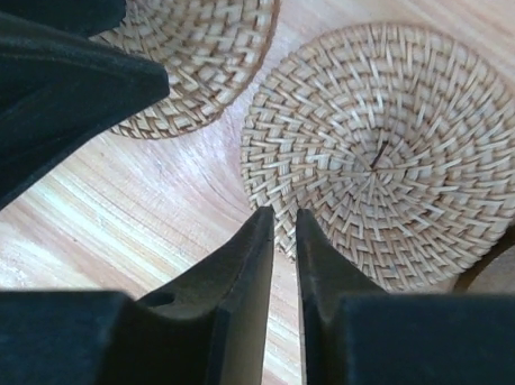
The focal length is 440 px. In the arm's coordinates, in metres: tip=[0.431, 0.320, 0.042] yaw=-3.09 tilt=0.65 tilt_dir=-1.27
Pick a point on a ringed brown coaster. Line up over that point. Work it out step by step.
Ringed brown coaster: at (385, 128)
Where the gripper would land: (292, 205)
Offset right in the picture: about 0.032 m
Offset up in the picture: about 0.030 m
Picture right, in the arm's axes = (cos(yaw), sin(yaw)) = (cos(-3.09), sin(-3.09)) = (-0.999, -0.052)
Picture up, in the arm's axes = (-sin(yaw), cos(yaw)) = (0.052, -0.999)
Move = offset right * picture right + offset up * picture up = 0.032 * (-0.999, -0.052) + 0.030 * (0.052, -0.999) = (-0.030, -0.032) m
Goal = tip + move = (0.431, 0.320) + (-0.030, -0.032) = (0.401, 0.288) m
Distance to move = sqrt((-0.030)^2 + (-0.032)^2) = 0.044 m
Lined up already (within 0.02 m)? 0.044 >= 0.02, so no
